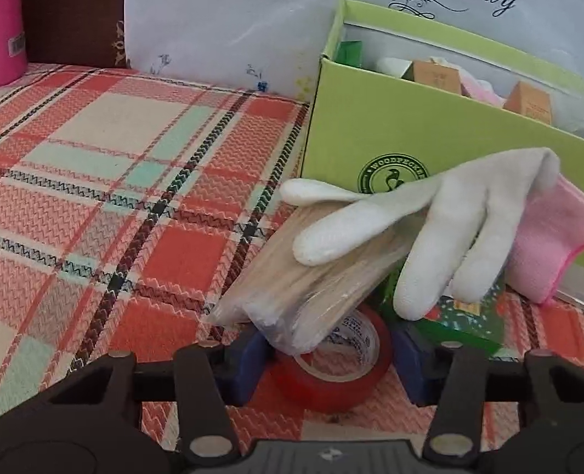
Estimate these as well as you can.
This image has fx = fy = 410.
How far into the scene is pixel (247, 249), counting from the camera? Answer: Close to 0.198 m.
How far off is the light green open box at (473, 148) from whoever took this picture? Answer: 0.176 m, roughly.
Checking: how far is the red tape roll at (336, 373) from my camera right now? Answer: Approximately 0.144 m.
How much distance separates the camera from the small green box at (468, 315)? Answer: Looks like 0.162 m.
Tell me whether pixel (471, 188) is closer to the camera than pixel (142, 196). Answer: yes
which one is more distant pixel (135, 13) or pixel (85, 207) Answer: Probably pixel (135, 13).
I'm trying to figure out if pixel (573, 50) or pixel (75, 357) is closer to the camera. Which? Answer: The nearer one is pixel (75, 357).
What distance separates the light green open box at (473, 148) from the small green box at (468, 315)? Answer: That's roughly 0.078 m.
